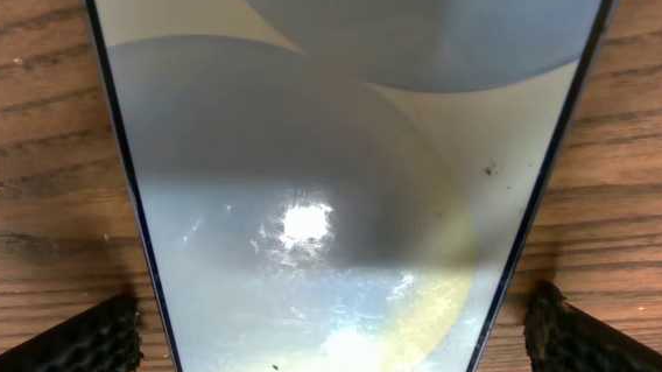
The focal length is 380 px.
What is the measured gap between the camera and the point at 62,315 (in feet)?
0.315

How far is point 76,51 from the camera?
63 millimetres

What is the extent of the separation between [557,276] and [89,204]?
10.8 centimetres

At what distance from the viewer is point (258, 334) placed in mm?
99

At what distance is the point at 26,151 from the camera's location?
0.072 m

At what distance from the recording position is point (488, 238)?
3.30 inches

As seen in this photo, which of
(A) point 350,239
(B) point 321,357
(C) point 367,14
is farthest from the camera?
(B) point 321,357

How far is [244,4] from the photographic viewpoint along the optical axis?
2.33 inches

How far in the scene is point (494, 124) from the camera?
0.070 meters

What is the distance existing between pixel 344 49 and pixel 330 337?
7.3 cm

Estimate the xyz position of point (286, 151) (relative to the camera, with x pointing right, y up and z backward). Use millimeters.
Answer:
(-9, 7, -72)

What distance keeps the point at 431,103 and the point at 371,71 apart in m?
0.012

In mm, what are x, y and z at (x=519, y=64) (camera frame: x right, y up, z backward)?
(32, 21, -65)

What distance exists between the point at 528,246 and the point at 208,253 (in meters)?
0.072

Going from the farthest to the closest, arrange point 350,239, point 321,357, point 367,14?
point 321,357 > point 350,239 > point 367,14

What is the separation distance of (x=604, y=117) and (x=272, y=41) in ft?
0.204

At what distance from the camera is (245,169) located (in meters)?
0.074

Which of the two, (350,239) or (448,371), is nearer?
(350,239)

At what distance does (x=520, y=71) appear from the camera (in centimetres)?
6.6

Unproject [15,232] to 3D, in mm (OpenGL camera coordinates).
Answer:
(-71, -10, -82)

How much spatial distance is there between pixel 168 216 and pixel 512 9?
7.5 cm

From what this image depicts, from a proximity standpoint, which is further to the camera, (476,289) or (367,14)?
(476,289)
